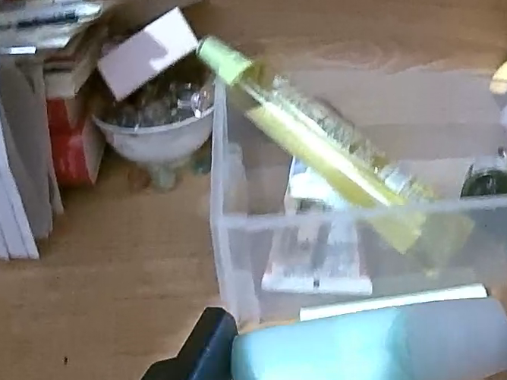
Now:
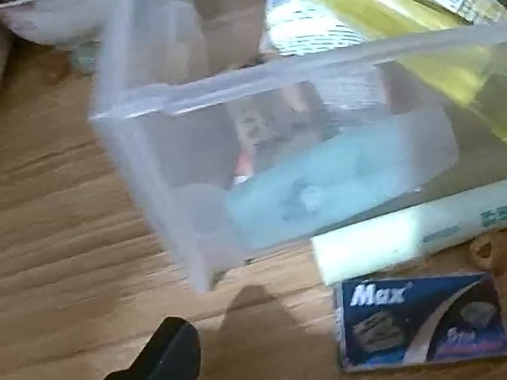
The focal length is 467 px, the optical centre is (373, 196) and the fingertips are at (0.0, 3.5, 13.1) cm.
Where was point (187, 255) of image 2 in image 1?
[232, 310]
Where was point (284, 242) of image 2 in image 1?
[287, 312]
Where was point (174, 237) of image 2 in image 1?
[229, 299]
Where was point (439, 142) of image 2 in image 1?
[384, 267]
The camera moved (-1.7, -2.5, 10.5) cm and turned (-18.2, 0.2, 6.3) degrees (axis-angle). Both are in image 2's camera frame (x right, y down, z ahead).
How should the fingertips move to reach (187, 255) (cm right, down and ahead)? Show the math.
In image 1: (232, 310)
Lens distortion: too large to triangulate
Depth ≈ 12.1 cm
Right of the camera ≈ -5.1 cm
Down from the camera ≈ 1.6 cm
From the fingertips = (right, down, depth) − fingertips = (-5.1, 1.6, 12.1) − (0.0, 3.5, 13.1) = (-5.1, -1.9, -1.0) cm
Would the fingertips close on that exact spot? no
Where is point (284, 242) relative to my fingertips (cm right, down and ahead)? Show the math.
In image 1: (287, 312)
Lens distortion: too large to triangulate
Depth ≈ 14.2 cm
Right of the camera = (x − centre x) × depth ÷ focal length = (284 − 373) × 14.2 ÷ 467 = -2.7 cm
Down from the camera = (y − centre y) × depth ÷ focal length = (242 − 196) × 14.2 ÷ 467 = 1.4 cm
From the fingertips = (right, down, depth) − fingertips = (-2.7, 1.4, 14.2) − (0.0, 3.5, 13.1) = (-2.7, -2.1, 1.1) cm
Would the fingertips close on that exact spot? no
